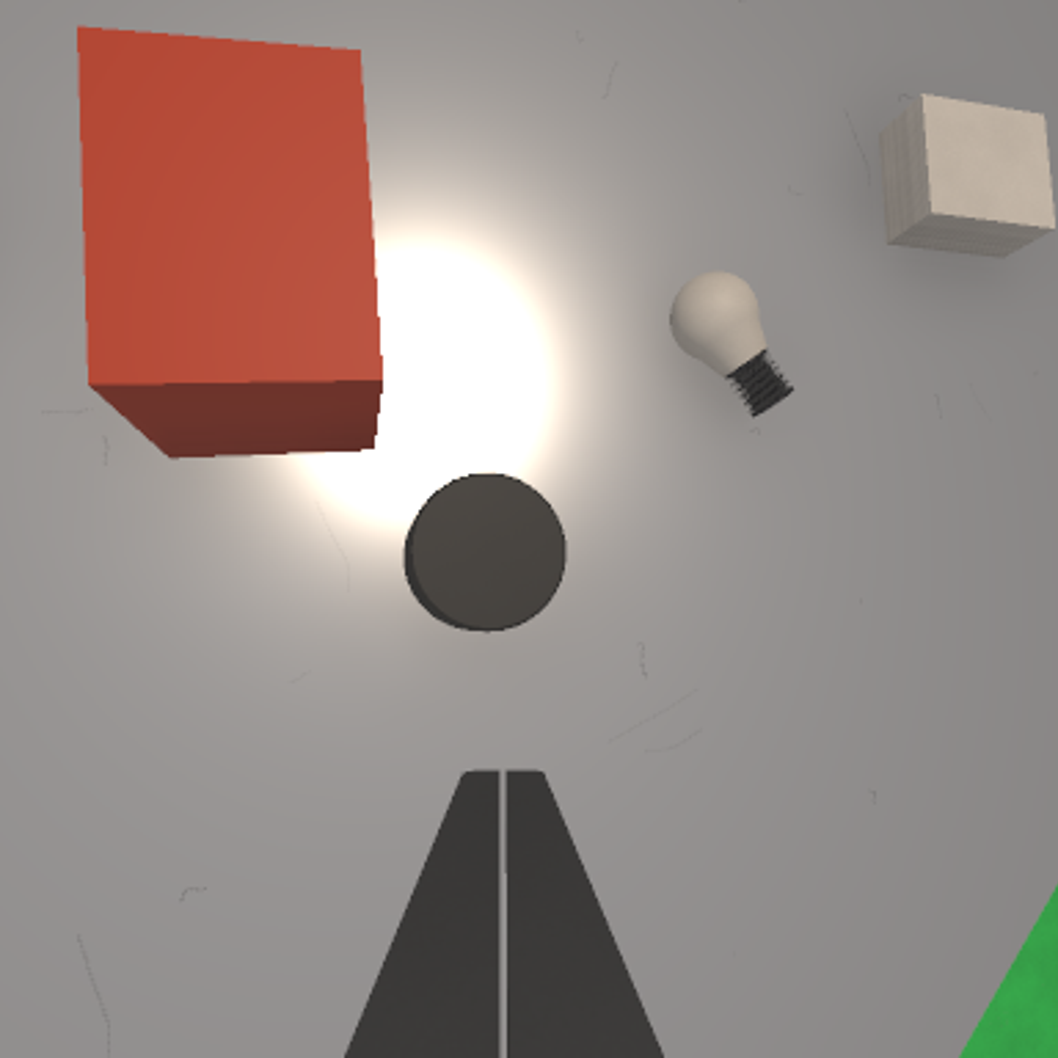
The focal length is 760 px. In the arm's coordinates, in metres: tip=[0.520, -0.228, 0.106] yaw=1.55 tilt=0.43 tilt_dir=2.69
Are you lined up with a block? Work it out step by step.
Block: at (230, 243)
Spot straight below the gripper: (423, 701)
Gap right in the picture ≈ -0.050 m
Gap up in the picture ≈ 0.106 m
Picture right, in the arm's axes = (cos(yaw), sin(yaw)) = (cos(1.55), sin(1.55)) = (0.021, 1.000)
Picture up, in the arm's axes = (-sin(yaw), cos(yaw)) = (-1.000, 0.021)
Move = gap right · picture right + gap up · picture up = -0.050 · (0.021, 1.000) + 0.106 · (-1.000, 0.021) = (-0.107, -0.048) m
Goal = tip + move = (0.520, -0.228) + (-0.107, -0.048) = (0.413, -0.276) m
Length of the move = √((-0.107)² + (-0.048)²) = 0.117 m
Lined up (within 0.02 m)? 0.117 ≥ 0.02, so no
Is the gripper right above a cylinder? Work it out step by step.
Cylinder: at (486, 552)
Spot straight below the gripper: (423, 701)
Gap right in the picture ≈ 0.015 m
Gap up in the picture ≈ 0.044 m
Picture right, in the arm's axes = (cos(yaw), sin(yaw)) = (cos(1.55), sin(1.55)) = (0.021, 1.000)
Picture up, in the arm's axes = (-sin(yaw), cos(yaw)) = (-1.000, 0.021)
Move = gap right · picture right + gap up · picture up = 0.015 · (0.021, 1.000) + 0.044 · (-1.000, 0.021) = (-0.044, 0.016) m
Goal = tip + move = (0.520, -0.228) + (-0.044, 0.016) = (0.476, -0.212) m
Length of the move = √((-0.044)² + 0.016²) = 0.047 m
Lined up (within 0.02 m)? 0.047 ≥ 0.02, so no
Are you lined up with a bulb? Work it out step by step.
Bulb: at (728, 337)
Spot straight below the gripper: (423, 701)
Gap right in the picture ≈ 0.094 m
Gap up in the picture ≈ 0.115 m
Picture right, in the arm's axes = (cos(yaw), sin(yaw)) = (cos(1.55), sin(1.55)) = (0.021, 1.000)
Picture up, in the arm's axes = (-sin(yaw), cos(yaw)) = (-1.000, 0.021)
Move = gap right · picture right + gap up · picture up = 0.094 · (0.021, 1.000) + 0.115 · (-1.000, 0.021) = (-0.113, 0.096) m
Goal = tip + move = (0.520, -0.228) + (-0.113, 0.096) = (0.407, -0.132) m
Length of the move = √((-0.113)² + 0.096²) = 0.148 m
Lined up (within 0.02 m)? 0.148 ≥ 0.02, so no
